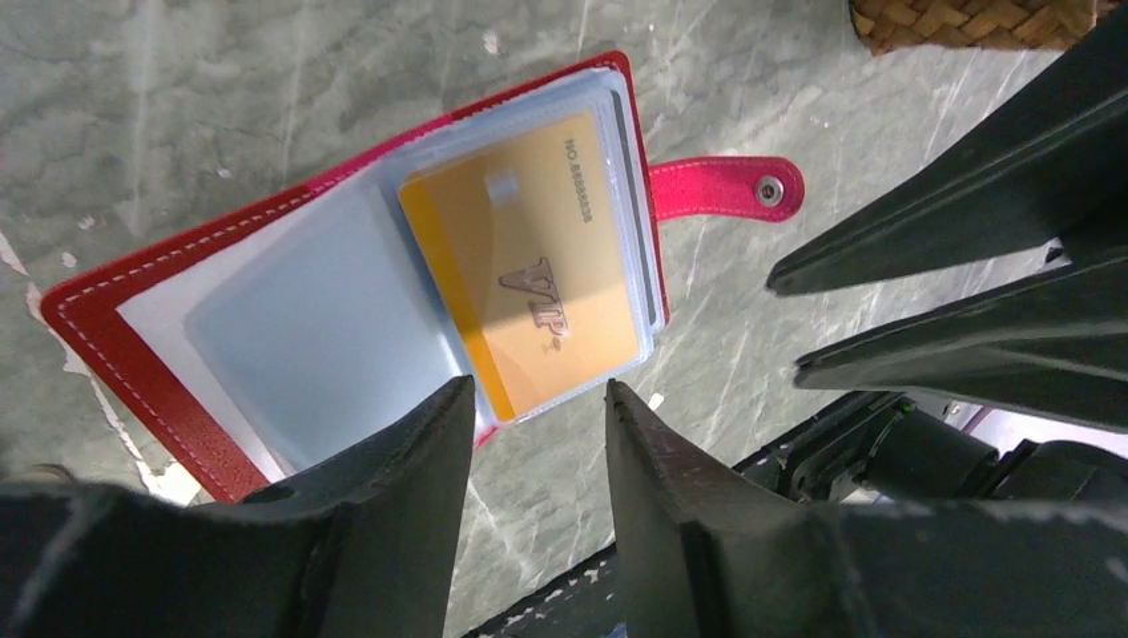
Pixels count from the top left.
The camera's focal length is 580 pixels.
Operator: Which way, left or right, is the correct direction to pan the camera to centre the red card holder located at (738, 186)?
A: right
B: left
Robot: A
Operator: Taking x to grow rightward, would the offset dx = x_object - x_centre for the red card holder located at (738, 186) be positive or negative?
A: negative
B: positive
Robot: B
